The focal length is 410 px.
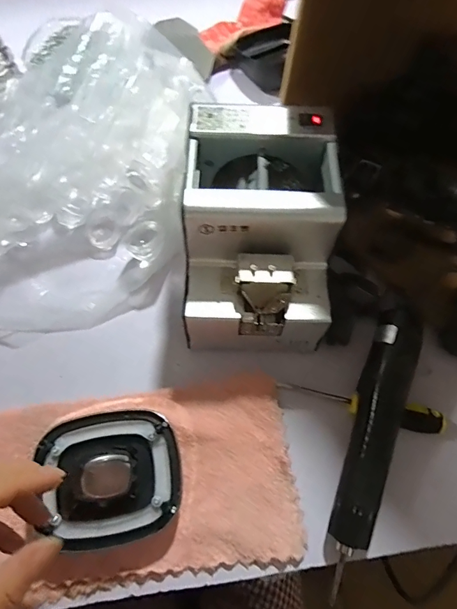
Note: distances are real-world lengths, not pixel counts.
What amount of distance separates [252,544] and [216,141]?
335 millimetres

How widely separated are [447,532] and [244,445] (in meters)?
0.18

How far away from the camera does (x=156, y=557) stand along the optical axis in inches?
12.86

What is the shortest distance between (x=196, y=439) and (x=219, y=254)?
16.8cm

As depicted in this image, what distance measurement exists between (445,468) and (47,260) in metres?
0.44

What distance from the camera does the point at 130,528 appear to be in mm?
316

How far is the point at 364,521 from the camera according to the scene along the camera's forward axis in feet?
1.05

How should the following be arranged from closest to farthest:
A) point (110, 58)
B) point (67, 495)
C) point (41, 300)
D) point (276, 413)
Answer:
1. point (67, 495)
2. point (276, 413)
3. point (41, 300)
4. point (110, 58)

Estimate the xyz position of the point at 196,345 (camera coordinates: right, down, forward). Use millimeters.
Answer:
(-32, 40, 402)

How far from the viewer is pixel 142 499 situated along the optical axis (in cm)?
32.0

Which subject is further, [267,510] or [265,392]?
[265,392]

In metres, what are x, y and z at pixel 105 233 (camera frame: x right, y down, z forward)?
(-0.137, -0.079, 0.458)

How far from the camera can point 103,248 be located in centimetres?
45.6

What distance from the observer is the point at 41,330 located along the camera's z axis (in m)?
0.41

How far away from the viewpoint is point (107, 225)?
1.511 ft

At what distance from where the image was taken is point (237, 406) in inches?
15.00

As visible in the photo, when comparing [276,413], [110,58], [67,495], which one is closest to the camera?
[67,495]

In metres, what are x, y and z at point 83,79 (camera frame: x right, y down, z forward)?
(-0.162, -0.251, 0.459)

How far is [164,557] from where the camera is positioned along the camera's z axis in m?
0.33

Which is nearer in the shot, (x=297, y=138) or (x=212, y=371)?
(x=297, y=138)

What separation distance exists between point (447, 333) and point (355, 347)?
3.46 inches

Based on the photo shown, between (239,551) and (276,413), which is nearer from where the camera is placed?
(239,551)

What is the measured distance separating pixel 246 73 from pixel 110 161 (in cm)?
27.5
